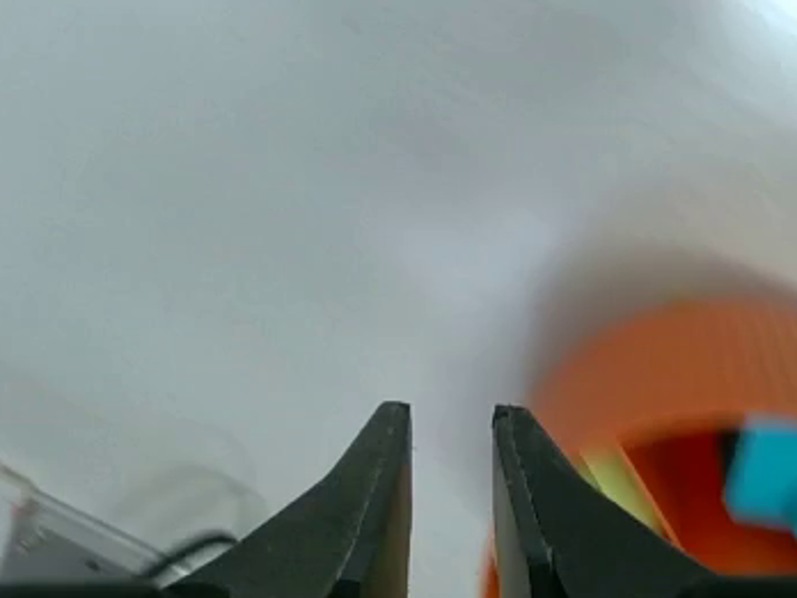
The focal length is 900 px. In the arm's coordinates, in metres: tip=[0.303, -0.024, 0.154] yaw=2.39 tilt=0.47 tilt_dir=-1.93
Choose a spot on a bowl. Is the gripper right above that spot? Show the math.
Bowl: at (727, 374)
Spot straight below the gripper: (553, 151)
Error right in the image ≈ 0.057 m
Error up in the image ≈ -0.042 m
Image right, in the arm's axes = (cos(yaw), sin(yaw)) = (cos(2.39), sin(2.39)) = (-0.731, 0.683)
Image up, in the arm's axes = (-sin(yaw), cos(yaw)) = (-0.683, -0.731)
Move = error right · image right + error up · image up = 0.057 · (-0.731, 0.683) + (-0.042) · (-0.683, -0.731) = (-0.013, 0.070) m
Target = tip + move = (0.303, -0.024) + (-0.013, 0.070) = (0.290, 0.046) m
Distance to move = √((-0.013)² + 0.070²) = 0.071 m
Lined up (within 0.02 m)? 0.071 ≥ 0.02, so no
